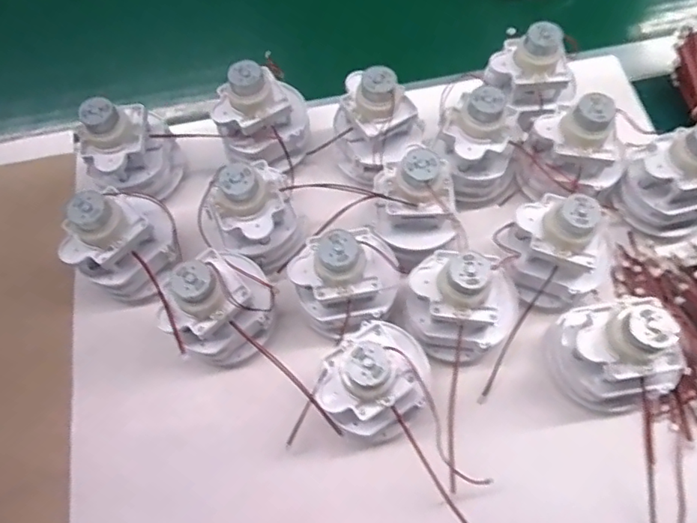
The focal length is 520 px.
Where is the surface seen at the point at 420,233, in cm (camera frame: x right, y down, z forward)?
(5.1, -2.0, 36.3)

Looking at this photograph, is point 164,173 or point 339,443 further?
point 164,173

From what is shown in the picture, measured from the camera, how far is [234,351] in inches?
13.72

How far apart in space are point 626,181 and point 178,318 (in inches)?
12.83

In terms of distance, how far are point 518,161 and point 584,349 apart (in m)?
0.168

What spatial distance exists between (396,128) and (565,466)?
10.07 inches

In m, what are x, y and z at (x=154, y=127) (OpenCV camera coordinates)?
(-0.149, -0.103, 0.396)

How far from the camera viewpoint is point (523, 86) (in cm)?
38.0

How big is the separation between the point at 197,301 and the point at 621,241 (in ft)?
1.009

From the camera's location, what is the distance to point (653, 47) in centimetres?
46.5

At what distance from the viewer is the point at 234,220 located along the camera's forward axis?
34.2cm

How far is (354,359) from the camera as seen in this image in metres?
0.280

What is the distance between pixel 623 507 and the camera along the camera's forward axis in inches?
12.78

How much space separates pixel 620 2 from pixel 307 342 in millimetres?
1014

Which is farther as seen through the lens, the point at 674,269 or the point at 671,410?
the point at 674,269

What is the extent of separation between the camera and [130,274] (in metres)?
0.357

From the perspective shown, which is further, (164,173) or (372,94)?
(164,173)

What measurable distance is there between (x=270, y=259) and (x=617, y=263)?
0.839 feet

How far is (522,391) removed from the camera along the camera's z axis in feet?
1.163

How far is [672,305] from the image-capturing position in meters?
0.367

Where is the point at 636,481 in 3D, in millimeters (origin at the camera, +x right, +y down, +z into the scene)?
(184, 140, 329)
